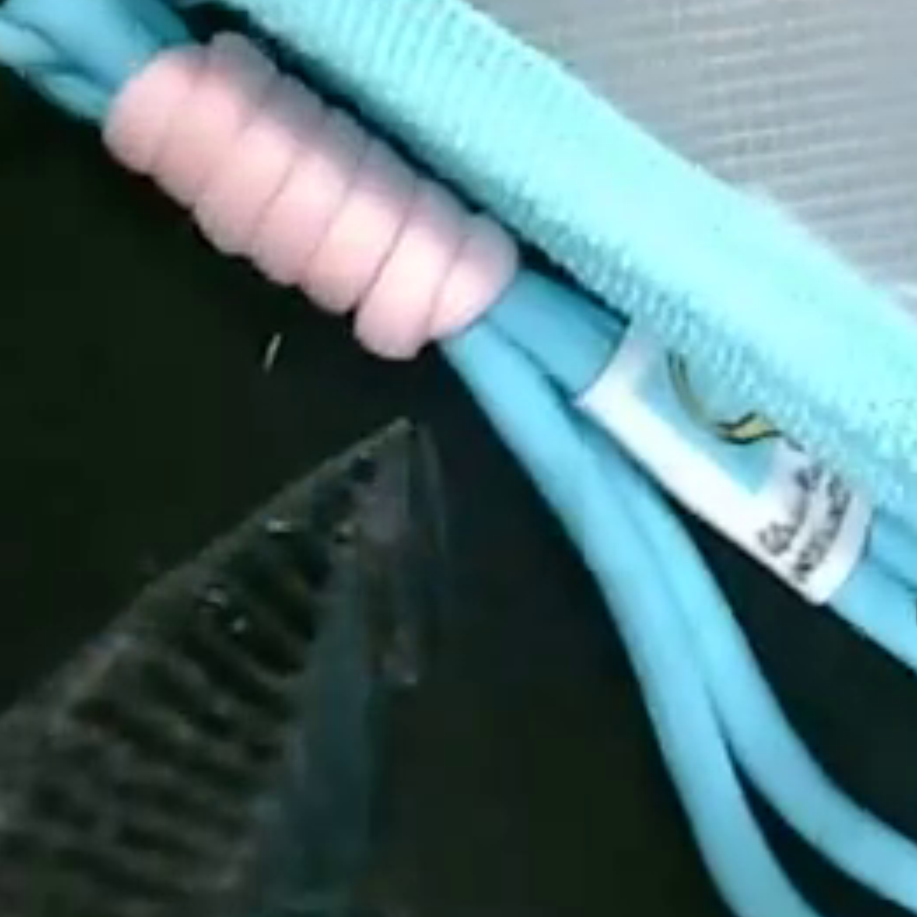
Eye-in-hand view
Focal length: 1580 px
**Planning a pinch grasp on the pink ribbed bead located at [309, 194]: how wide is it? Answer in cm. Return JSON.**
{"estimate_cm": 1.5}

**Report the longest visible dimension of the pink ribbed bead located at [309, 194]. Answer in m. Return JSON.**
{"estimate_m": 0.035}

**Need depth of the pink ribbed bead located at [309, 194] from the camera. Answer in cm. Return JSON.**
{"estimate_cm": 13.5}

